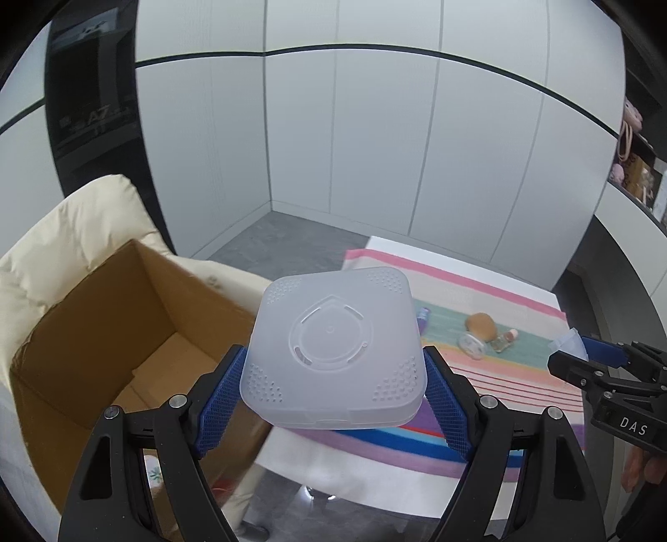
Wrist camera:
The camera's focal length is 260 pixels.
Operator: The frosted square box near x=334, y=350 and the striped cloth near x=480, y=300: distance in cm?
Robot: A string stretched from the frosted square box near x=334, y=350 to the striped cloth near x=480, y=300 would measure 47.9 centimeters.
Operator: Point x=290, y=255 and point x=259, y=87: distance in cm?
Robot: A string stretched from point x=290, y=255 to point x=259, y=87 would measure 96.3 centimeters.
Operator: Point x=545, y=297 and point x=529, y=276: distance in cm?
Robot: A string stretched from point x=545, y=297 to point x=529, y=276 would measure 78.6 centimeters.
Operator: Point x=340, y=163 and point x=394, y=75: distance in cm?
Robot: A string stretched from point x=340, y=163 to point x=394, y=75 would measure 54.4 centimeters.
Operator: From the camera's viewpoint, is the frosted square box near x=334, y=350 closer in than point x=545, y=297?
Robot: yes
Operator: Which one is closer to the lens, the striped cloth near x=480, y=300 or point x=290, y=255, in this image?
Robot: Between the striped cloth near x=480, y=300 and point x=290, y=255, the one more in the foreground is the striped cloth near x=480, y=300.
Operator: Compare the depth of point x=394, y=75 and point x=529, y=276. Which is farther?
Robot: Comparing point x=394, y=75 with point x=529, y=276, the object at greater depth is point x=529, y=276.
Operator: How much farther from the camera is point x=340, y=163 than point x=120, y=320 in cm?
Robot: The extra depth of point x=340, y=163 over point x=120, y=320 is 92.8 centimeters.
